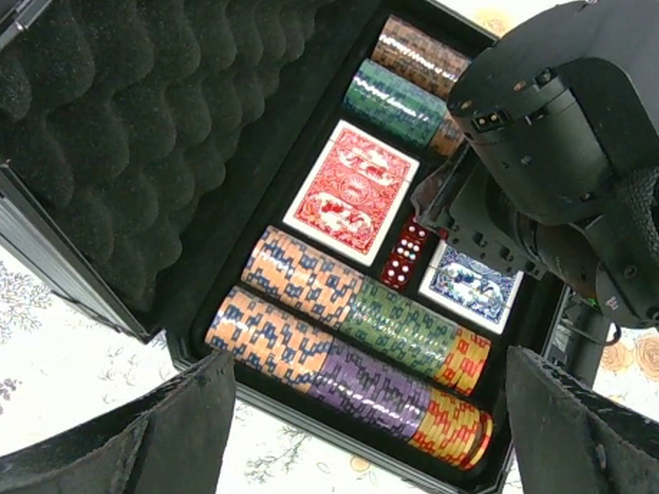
The TCP must translate sideways to align with the black briefcase, by 8.9 cm left.
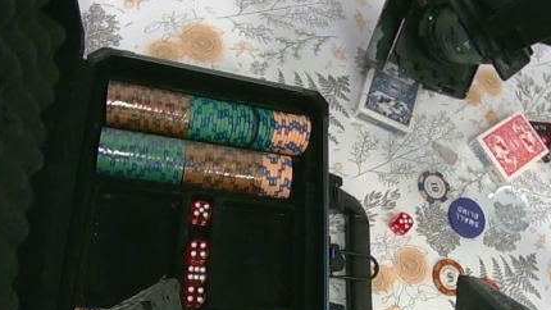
The TCP must translate sideways to align with the red die at (401, 223), by 8.4 cm right.
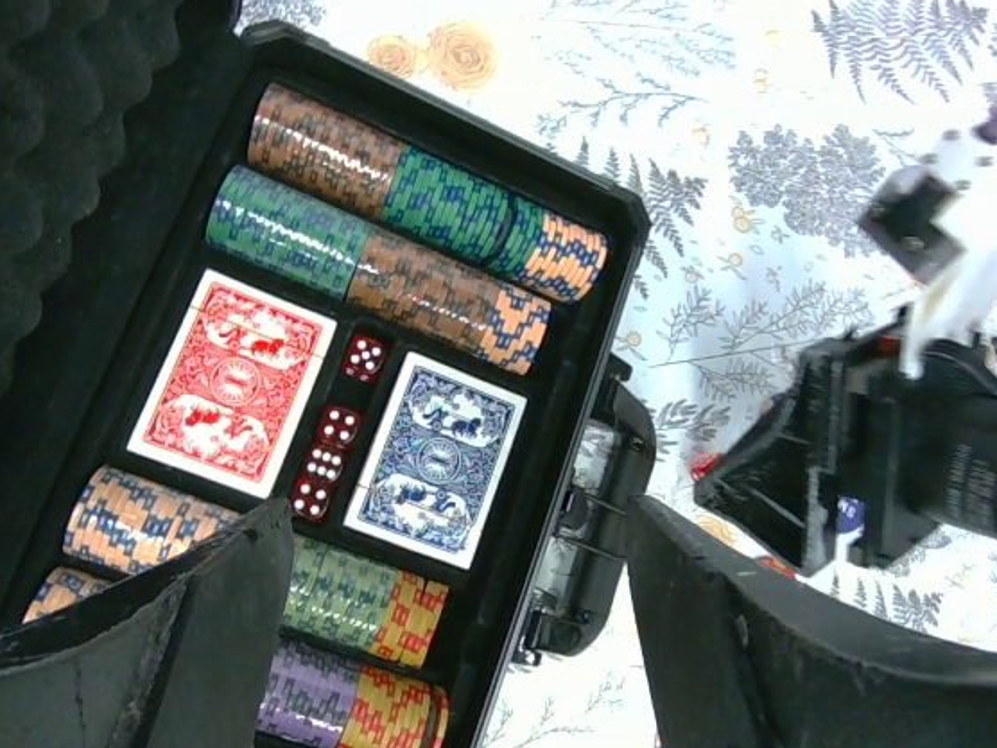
The TCP must translate sideways to align with the case at (54, 92), by 13.3 cm left.
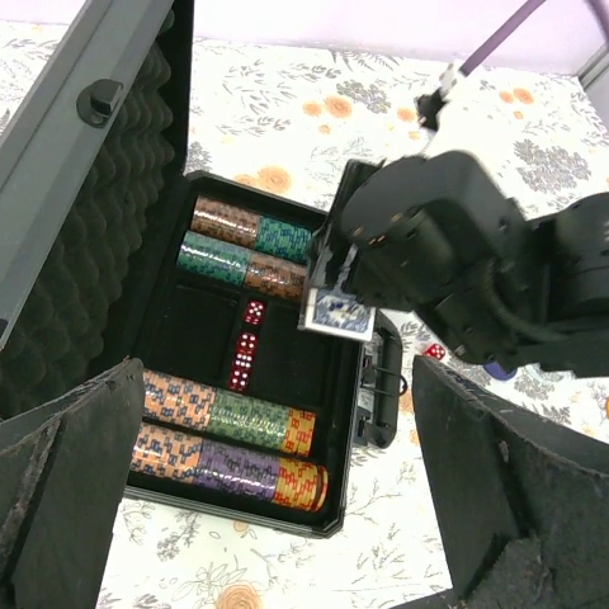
The TCP must translate sideways to align with the case at (48, 282), by 12.9 cm left.
